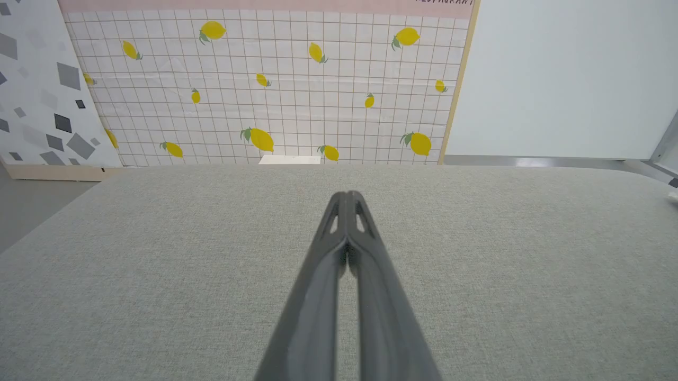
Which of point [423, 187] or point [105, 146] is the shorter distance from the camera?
point [423, 187]
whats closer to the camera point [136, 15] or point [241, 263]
point [241, 263]
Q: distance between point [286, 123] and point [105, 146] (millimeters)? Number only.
724
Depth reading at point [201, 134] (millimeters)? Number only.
975
